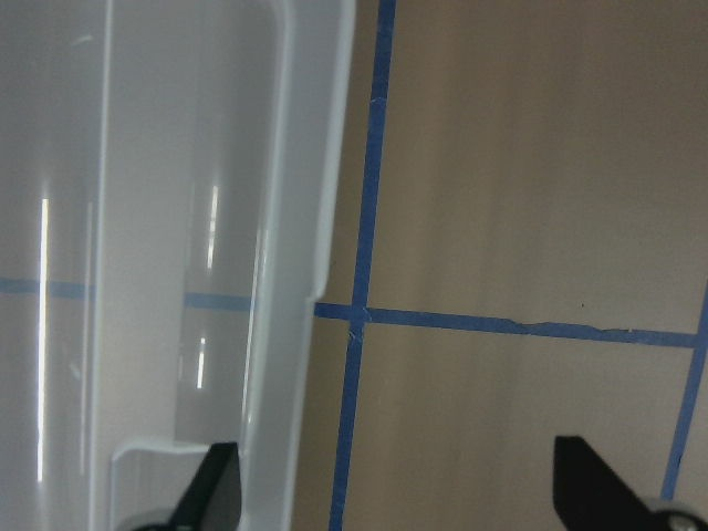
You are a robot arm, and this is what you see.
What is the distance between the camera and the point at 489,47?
12.3 in
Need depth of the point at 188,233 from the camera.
12.8 in
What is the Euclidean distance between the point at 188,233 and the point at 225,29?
4.9 in
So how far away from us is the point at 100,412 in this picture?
13.6 in
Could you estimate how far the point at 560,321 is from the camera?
13.7 in
